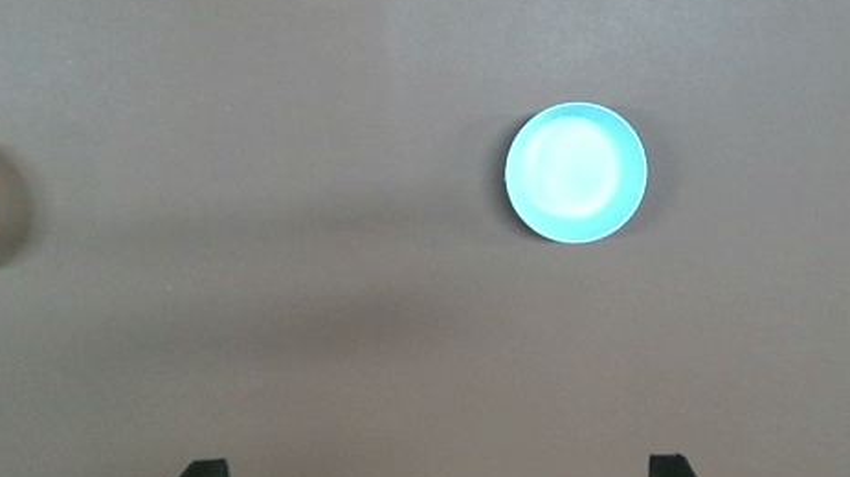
<question>If the goal is to get the blue bowl at pixel (575,173) nearer the photo's vertical midline, should I tap its left or right side?
(A) left
(B) right</question>
<answer>B</answer>
<question>If someone blew on the blue bowl at pixel (575,173) from the side facing the middle of the photo, which way would it drift in the image, left or right?
(A) right
(B) left</question>
<answer>A</answer>
